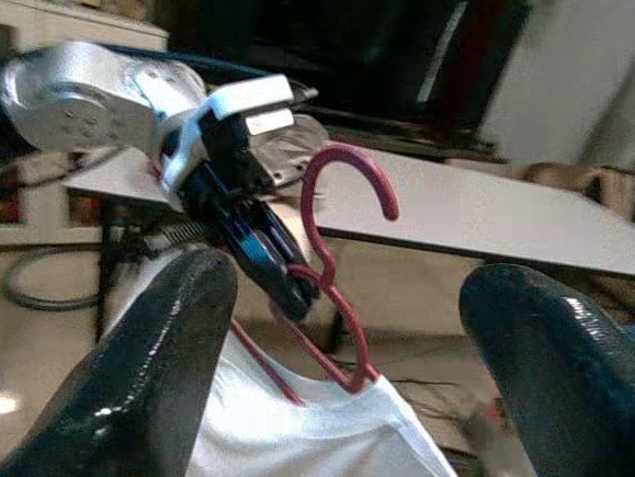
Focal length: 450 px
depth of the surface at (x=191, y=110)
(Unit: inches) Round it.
Around 12 inches
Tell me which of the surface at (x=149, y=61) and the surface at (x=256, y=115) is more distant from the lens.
The surface at (x=149, y=61)
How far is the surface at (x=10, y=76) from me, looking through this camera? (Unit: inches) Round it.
Around 12 inches
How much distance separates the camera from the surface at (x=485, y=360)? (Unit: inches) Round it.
Around 4 inches
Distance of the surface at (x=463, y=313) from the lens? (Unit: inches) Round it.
Around 4 inches
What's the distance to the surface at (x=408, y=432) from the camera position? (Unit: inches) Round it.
Around 10 inches
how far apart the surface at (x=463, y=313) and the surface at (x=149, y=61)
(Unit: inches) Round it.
Around 12 inches
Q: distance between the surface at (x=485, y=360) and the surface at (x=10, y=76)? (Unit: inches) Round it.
Around 14 inches
